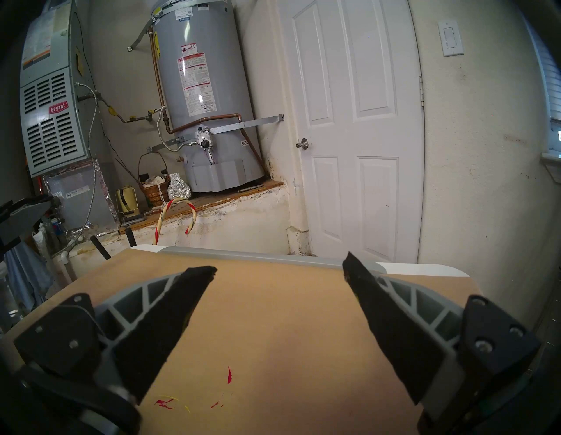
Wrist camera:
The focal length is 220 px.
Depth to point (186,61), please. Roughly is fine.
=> ~125 centimeters
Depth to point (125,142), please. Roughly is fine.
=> ~157 centimeters
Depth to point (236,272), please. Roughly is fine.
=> ~32 centimeters
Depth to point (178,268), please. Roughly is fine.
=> ~35 centimeters
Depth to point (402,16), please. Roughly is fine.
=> ~59 centimeters
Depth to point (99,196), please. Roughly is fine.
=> ~115 centimeters
